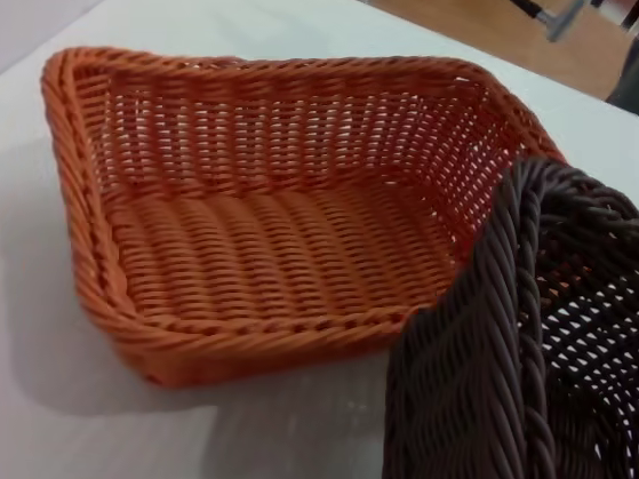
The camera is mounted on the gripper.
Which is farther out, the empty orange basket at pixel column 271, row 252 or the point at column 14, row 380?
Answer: the empty orange basket at pixel column 271, row 252
